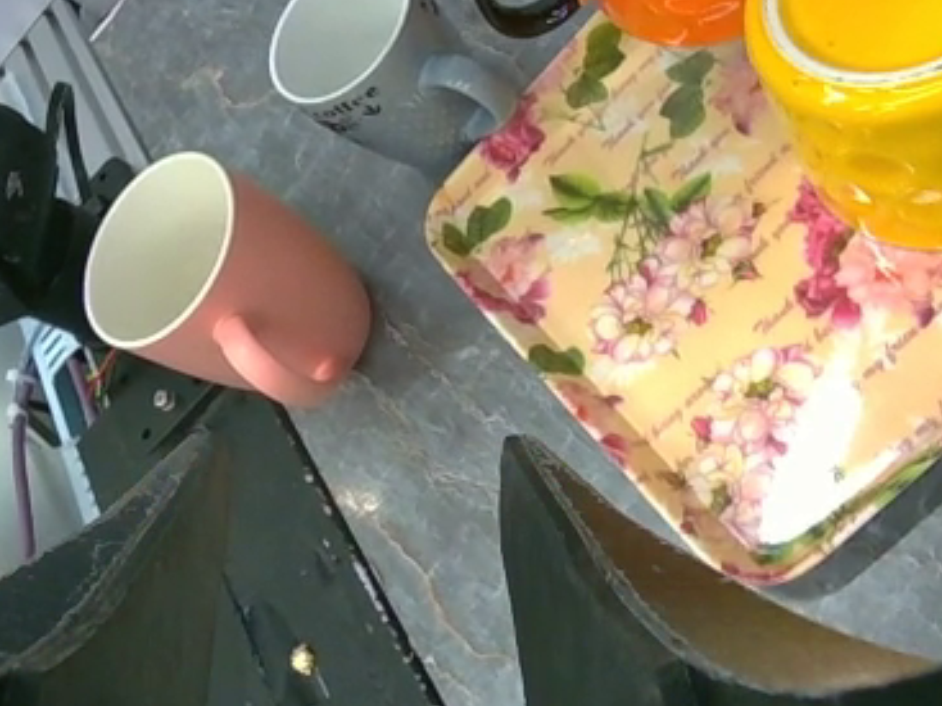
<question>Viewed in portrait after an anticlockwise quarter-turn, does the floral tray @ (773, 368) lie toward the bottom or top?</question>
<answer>top</answer>
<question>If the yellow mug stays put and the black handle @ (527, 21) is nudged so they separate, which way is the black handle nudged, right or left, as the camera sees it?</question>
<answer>left</answer>
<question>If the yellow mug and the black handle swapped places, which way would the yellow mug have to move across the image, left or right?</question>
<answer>left</answer>
